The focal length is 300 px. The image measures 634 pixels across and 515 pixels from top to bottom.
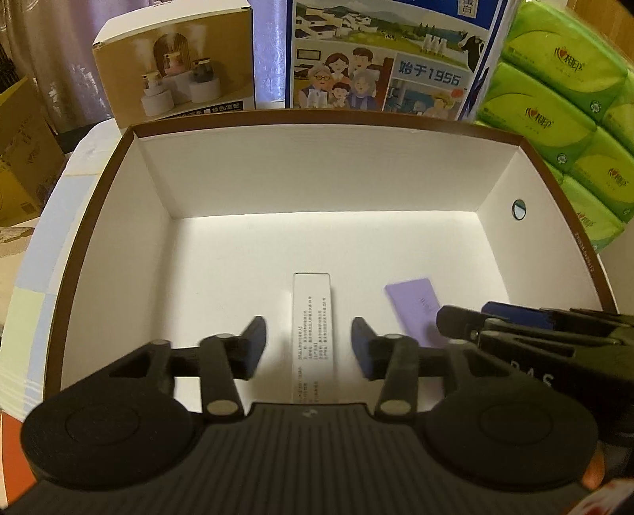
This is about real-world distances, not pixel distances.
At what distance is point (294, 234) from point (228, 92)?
0.473 ft

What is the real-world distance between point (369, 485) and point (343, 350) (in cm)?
18.4

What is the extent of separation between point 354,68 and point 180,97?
0.609 ft

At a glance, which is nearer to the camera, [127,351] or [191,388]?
[127,351]

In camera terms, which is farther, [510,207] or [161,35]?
[510,207]

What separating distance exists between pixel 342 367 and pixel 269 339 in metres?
0.06

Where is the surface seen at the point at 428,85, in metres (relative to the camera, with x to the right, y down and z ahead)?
(0.136, -0.192, 0.282)

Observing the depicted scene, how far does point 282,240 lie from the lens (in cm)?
26.8

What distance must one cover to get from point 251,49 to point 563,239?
0.988 ft

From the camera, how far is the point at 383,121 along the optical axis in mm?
198

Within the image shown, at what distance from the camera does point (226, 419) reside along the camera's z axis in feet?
0.19

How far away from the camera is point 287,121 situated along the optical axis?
19.4 cm

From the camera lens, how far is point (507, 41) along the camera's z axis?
0.588 feet

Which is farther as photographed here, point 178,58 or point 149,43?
point 178,58

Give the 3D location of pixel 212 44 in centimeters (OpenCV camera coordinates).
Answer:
(-7.7, -16.4, 18.1)

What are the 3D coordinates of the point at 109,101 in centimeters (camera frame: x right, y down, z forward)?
(-17.0, -12.8, 18.4)

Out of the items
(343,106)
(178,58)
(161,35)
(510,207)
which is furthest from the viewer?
(343,106)

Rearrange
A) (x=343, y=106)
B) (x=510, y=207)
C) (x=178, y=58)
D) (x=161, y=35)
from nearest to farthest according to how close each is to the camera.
1. (x=161, y=35)
2. (x=178, y=58)
3. (x=510, y=207)
4. (x=343, y=106)

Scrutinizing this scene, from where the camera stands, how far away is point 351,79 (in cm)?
28.8

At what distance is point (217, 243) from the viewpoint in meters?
0.26

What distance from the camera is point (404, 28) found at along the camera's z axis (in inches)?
8.88

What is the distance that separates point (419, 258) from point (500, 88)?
0.20m

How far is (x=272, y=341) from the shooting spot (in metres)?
0.22
